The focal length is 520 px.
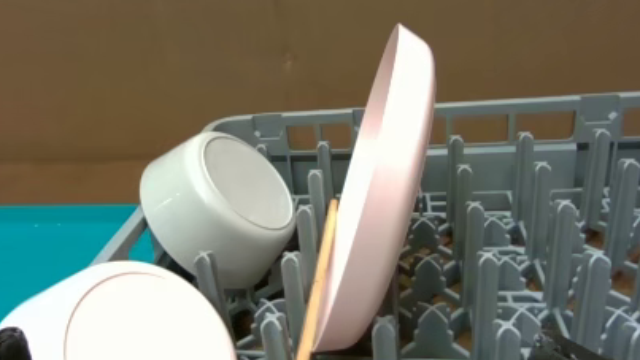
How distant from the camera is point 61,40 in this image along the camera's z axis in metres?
0.637

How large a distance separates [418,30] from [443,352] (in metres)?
0.356

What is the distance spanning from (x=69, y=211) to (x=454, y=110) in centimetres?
40.8

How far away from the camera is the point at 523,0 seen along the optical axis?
529 mm

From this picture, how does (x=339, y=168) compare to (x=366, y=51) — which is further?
(x=366, y=51)

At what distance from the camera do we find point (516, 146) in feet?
1.382

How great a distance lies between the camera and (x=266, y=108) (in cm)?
62.9

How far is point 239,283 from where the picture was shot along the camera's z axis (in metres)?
0.347

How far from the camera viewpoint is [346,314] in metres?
0.224

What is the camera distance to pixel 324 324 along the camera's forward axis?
229mm

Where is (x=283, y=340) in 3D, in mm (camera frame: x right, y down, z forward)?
(-18, 76, 244)

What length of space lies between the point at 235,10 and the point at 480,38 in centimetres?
26.9

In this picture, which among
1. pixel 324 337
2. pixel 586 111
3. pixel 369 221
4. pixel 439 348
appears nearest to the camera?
pixel 369 221

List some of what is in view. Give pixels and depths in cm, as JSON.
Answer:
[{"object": "plate", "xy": [385, 187], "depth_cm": 20.6}]

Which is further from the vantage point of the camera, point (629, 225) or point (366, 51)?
point (366, 51)

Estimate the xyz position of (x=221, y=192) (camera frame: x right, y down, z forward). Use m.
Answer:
(-0.064, 0.008, 0.329)

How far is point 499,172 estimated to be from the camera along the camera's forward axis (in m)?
0.468

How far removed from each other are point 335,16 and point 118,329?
43.9 centimetres
